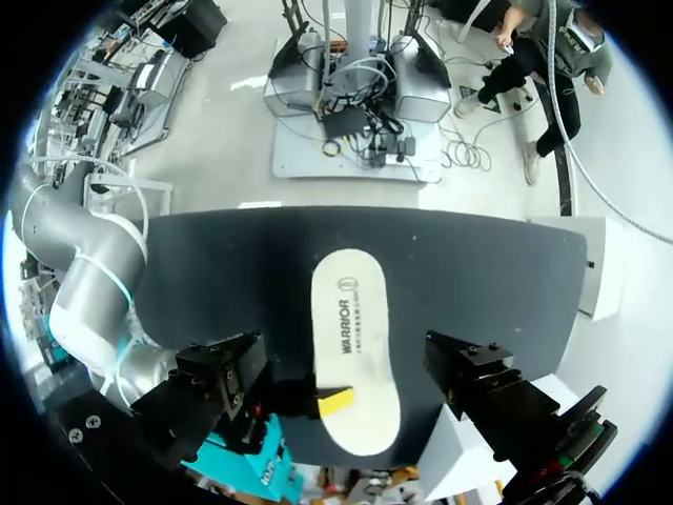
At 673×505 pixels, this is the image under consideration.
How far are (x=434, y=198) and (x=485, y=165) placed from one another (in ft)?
1.296

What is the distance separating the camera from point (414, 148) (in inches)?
33.85

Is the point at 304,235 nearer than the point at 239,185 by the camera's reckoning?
Yes

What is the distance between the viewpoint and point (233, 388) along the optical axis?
2.72 inches

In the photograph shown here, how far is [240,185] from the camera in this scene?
1.050 metres

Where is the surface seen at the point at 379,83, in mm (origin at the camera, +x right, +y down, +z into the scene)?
(158, -770, 745)

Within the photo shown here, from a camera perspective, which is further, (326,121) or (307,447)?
(326,121)

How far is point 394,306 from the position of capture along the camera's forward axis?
0.344m

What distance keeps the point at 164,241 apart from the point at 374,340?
455mm

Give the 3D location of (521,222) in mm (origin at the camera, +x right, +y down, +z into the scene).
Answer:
(330, -68, 312)

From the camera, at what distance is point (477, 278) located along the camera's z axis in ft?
1.080

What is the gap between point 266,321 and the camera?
36.3 cm

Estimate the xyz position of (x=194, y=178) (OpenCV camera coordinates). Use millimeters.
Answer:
(-905, -489, 1063)

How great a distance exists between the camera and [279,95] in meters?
0.698

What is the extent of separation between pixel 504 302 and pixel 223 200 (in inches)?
50.16

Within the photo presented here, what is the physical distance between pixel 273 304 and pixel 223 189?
3.278ft

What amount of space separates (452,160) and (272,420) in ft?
4.184

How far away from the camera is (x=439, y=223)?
32.2 cm

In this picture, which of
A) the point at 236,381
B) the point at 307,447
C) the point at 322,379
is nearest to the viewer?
the point at 236,381

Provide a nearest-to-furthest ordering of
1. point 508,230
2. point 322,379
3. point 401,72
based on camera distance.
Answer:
point 322,379
point 508,230
point 401,72

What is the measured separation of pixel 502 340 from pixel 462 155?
99.9 cm

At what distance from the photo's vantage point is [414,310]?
343 millimetres

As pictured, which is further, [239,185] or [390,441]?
[239,185]
